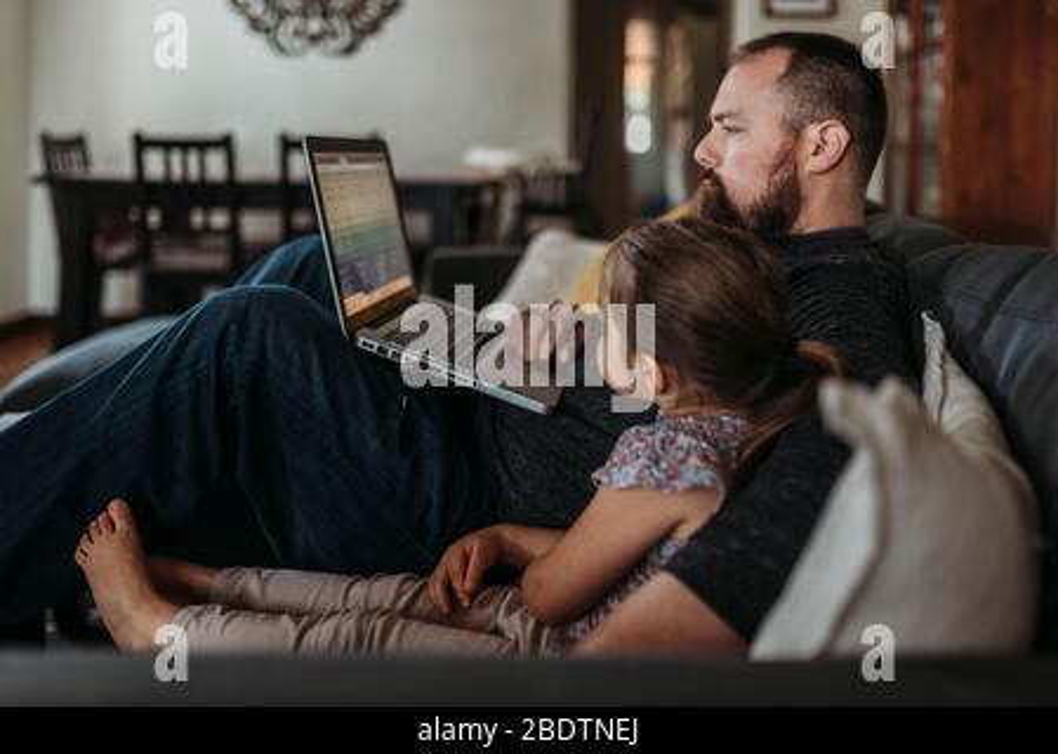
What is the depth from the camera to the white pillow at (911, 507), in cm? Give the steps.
Edge pixels: (924, 315), (924, 652)
Actual size across the line of sight ≈ 18.7 cm
Size in pixels = 652 − 315 = 337 px
Focal length ≈ 1310 px
Depth = focal length × actual size / size in pixels = 1310 × 18.7 / 337 = 72.7 cm
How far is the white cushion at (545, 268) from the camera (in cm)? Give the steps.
Edge pixels: (497, 301), (608, 243)
Actual size across the line of sight ≈ 27.9 cm
Size in pixels = √((608 − 497)² + (301 − 243)²) = 125 px
Depth = focal length × actual size / size in pixels = 1310 × 27.9 / 125 = 292.4 cm
